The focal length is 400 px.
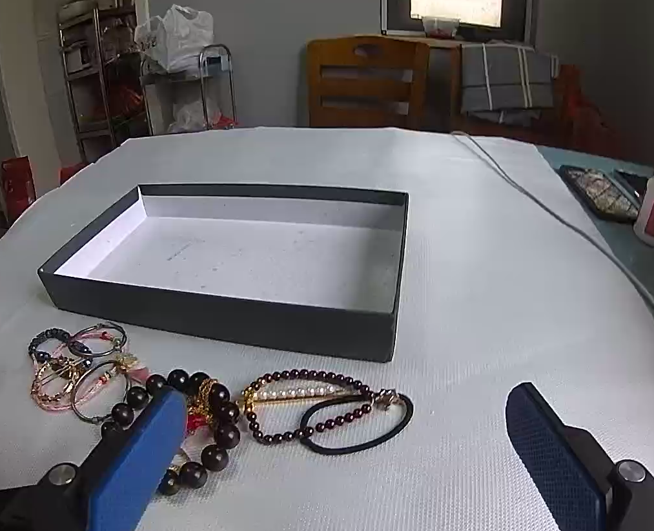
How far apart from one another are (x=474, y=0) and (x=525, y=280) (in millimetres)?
1327

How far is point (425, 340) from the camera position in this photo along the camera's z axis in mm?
258

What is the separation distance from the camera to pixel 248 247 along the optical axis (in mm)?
357

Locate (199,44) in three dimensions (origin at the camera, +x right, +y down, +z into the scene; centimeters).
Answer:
(-42.6, -73.4, 112.5)

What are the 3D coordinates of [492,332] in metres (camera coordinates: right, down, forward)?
(0.116, 0.047, 0.259)

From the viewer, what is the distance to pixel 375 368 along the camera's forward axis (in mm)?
240

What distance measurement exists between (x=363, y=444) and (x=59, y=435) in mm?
191

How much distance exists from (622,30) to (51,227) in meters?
1.581

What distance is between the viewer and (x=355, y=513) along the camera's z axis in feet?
0.534

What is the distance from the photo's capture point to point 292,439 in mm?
199

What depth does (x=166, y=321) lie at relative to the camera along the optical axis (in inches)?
10.37

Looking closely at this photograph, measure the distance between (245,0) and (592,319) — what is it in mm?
1445

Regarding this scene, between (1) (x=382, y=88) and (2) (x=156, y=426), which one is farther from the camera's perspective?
(1) (x=382, y=88)

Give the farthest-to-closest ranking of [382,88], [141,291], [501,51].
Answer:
1. [382,88]
2. [501,51]
3. [141,291]

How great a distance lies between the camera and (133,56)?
7.120ft

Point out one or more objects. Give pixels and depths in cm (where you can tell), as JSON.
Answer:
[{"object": "black hair tie", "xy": [361, 430]}, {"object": "big dark bead bracelet", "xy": [212, 426]}, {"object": "gold chain", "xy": [73, 371]}, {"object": "shallow black box", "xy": [232, 320], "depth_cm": 24.6}, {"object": "wooden chair", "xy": [367, 81], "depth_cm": 121.8}, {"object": "phone", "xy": [600, 191], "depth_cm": 43.6}]

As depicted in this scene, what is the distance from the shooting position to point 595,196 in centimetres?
42.4

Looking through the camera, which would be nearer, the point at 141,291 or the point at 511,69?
the point at 141,291
